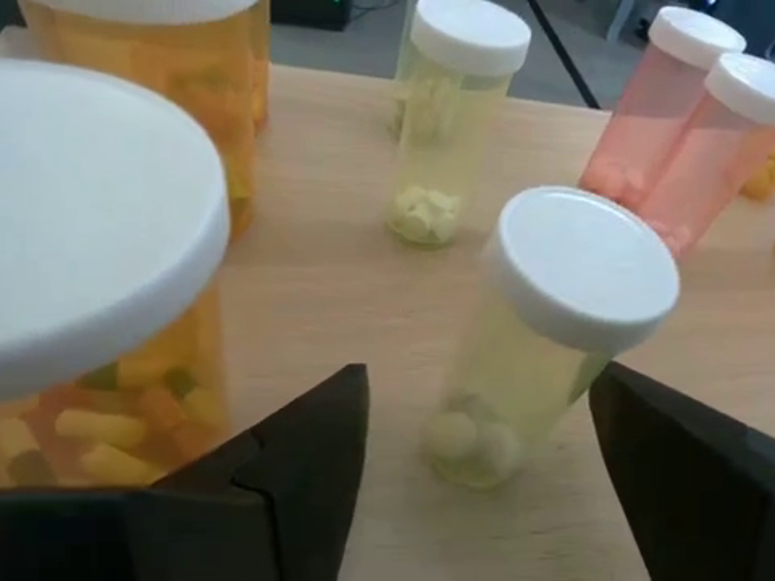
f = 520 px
| Cam-frame end effector up/down to face the larger orange bottle seen at (55, 307) | up |
| the larger orange bottle seen at (55, 307) left/right of gripper | left |
| hand lateral shift for the pale yellowish bottle seen at (532, 363) (cm) | right 0.5 |
| the pale yellowish bottle seen at (532, 363) up/down offset (gripper frame) (cm) | up 2.0 |
| camera range to the pale yellowish bottle seen at (532, 363) (cm) | 7.6 |
